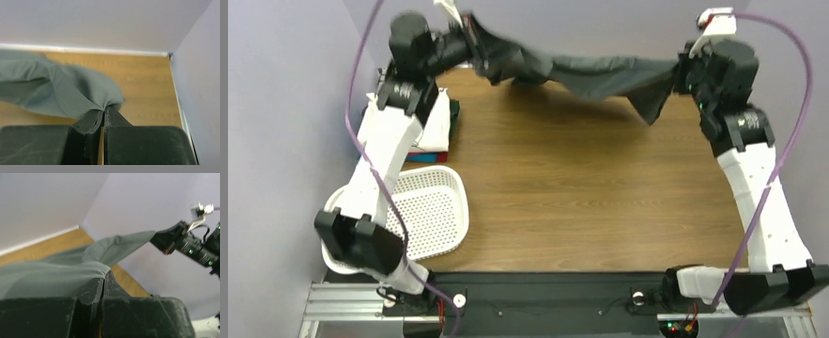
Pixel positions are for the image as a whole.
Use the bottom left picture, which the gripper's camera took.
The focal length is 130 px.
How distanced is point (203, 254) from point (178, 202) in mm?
407

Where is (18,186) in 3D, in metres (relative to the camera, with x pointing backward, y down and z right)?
(-0.425, -0.225, -0.295)

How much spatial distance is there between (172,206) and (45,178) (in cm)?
58.6

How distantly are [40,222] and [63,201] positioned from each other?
149mm

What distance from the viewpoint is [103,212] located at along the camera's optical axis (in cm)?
87.0

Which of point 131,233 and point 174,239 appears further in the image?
point 131,233

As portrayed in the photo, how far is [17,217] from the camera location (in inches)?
20.26

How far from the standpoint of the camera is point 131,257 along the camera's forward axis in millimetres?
923

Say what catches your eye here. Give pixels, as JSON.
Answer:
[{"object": "cloth", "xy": [68, 272]}]

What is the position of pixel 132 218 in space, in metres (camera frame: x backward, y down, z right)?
(-0.801, -0.232, 0.131)

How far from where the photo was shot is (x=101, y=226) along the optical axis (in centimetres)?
92.2

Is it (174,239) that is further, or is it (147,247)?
(147,247)

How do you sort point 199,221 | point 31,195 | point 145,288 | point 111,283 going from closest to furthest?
point 111,283, point 199,221, point 31,195, point 145,288

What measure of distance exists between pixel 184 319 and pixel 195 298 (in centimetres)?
99.2

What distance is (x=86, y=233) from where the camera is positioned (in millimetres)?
904

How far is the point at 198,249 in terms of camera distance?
14.43 inches

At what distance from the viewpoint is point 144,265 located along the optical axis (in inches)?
35.46

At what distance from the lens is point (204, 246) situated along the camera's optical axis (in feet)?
1.198
